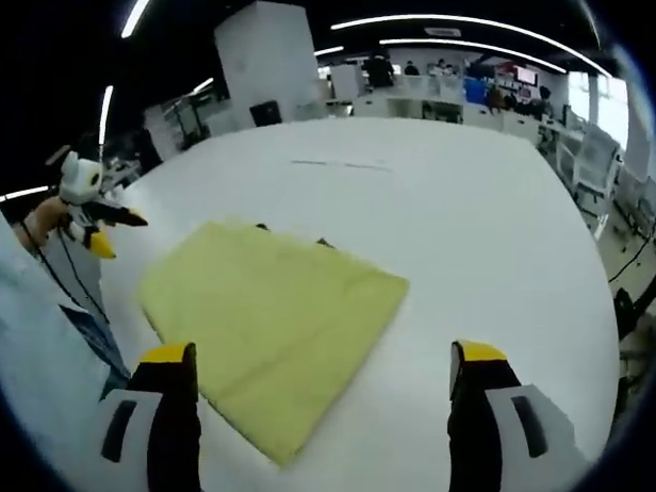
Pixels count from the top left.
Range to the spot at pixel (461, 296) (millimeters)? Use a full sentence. The camera sees the spot at pixel (461, 296) at a depth of 192 millimeters.
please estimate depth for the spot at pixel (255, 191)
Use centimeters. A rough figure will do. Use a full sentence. Looking through the camera, the spot at pixel (255, 191) is about 47 centimeters away.
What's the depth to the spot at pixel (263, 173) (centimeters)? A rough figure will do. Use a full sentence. The camera sees the spot at pixel (263, 173) at a depth of 55 centimeters.
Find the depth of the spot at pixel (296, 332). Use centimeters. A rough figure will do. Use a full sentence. The z-distance from the camera to the spot at pixel (296, 332) is 19 centimeters.
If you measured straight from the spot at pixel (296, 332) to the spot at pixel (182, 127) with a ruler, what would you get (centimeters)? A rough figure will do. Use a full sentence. The straight-line distance between the spot at pixel (296, 332) and the spot at pixel (182, 127) is 686 centimeters.
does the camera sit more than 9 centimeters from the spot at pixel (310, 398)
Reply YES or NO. YES
